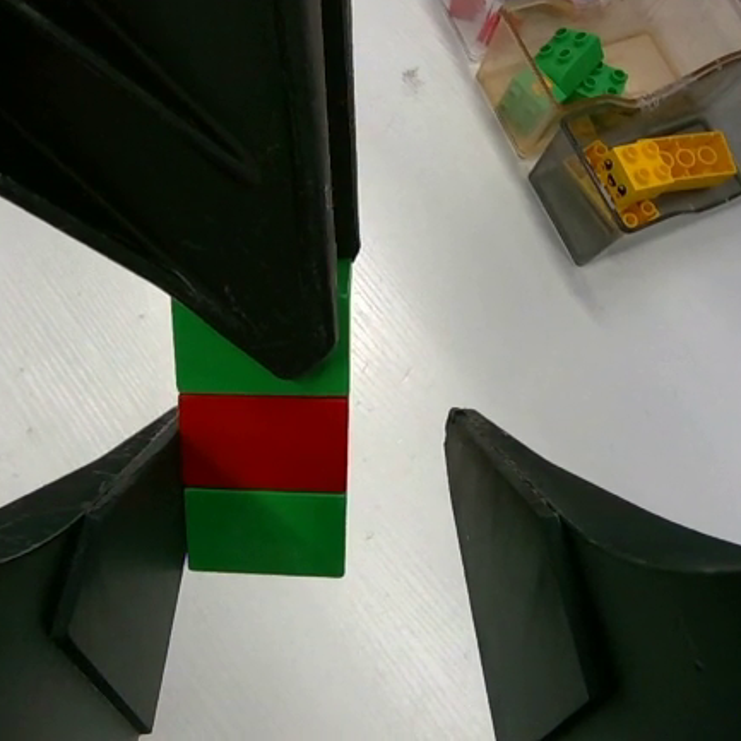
How far is it from the fingertips to the green lego at column 572, row 52?
(A) 19 centimeters
(B) 38 centimeters
(B)

From the wrist camera, does the green brick at column 242, row 531 show up left or right of the gripper?
(A) right
(B) left
(B)

